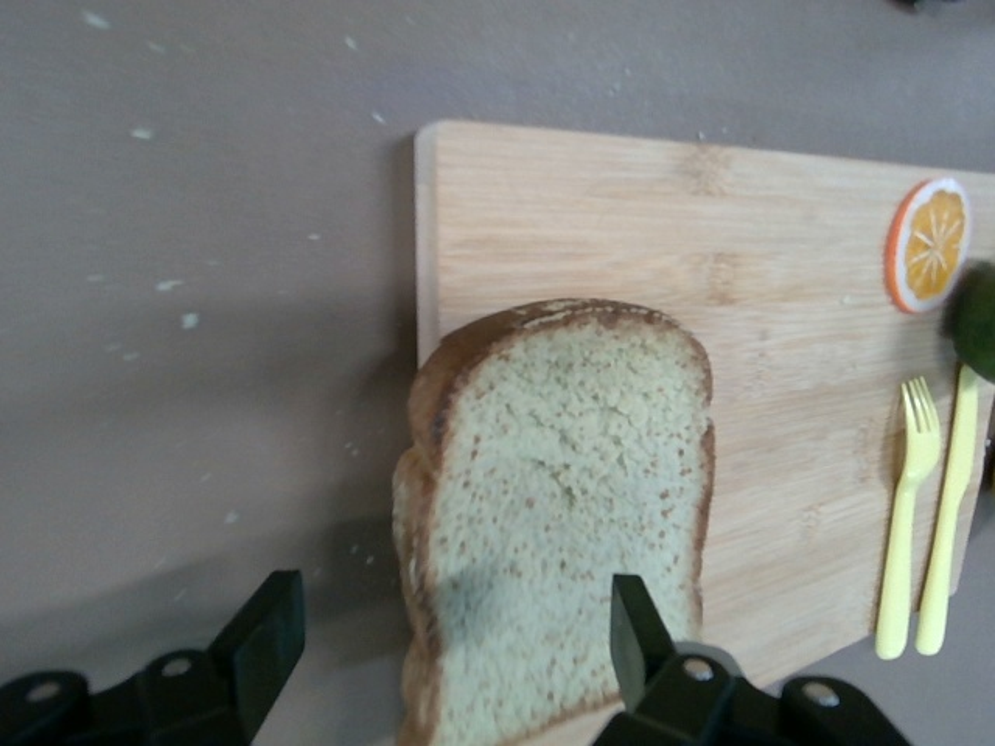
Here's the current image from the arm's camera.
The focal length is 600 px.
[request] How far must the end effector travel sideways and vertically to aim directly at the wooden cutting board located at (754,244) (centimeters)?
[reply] 10 right, then 10 up
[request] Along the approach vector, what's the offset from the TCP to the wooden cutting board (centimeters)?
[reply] 7
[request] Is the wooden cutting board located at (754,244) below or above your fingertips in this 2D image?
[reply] above
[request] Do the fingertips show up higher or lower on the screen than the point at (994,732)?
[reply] higher
